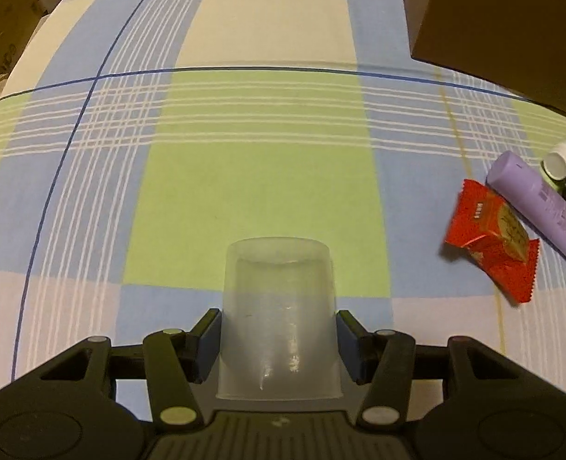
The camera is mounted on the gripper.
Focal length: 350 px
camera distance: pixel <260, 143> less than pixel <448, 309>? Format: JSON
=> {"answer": false}
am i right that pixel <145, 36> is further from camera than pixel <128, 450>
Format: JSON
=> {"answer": true}
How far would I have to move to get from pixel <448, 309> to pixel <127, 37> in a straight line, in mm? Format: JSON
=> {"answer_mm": 342}
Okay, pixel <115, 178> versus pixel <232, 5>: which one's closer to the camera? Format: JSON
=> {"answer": "pixel <115, 178>"}
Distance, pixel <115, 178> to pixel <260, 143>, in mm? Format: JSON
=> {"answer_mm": 98}
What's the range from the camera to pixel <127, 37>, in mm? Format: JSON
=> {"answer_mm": 266}
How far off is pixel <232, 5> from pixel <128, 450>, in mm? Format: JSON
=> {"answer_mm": 348}
